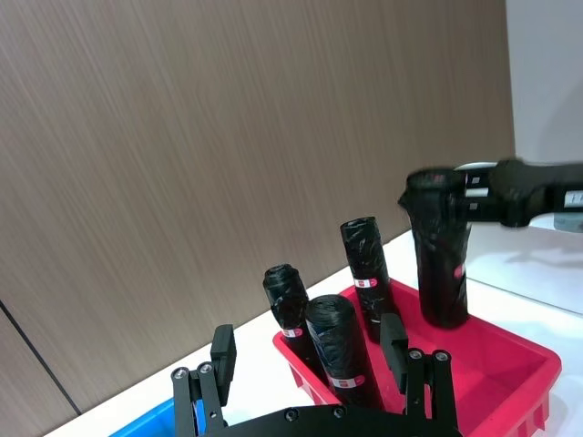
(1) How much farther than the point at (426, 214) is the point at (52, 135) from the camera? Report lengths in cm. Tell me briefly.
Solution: Roughly 13.0 cm farther from the camera.
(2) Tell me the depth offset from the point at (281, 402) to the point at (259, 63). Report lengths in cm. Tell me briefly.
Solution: Something like 10.4 cm.
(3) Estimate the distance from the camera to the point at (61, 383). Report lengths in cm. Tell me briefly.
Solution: About 49.7 cm.
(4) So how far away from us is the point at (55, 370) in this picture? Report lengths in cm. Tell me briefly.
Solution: 49.0 cm, roughly.
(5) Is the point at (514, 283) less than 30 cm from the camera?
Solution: no
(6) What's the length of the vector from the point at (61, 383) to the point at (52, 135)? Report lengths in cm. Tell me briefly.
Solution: It comes to 34.1 cm.
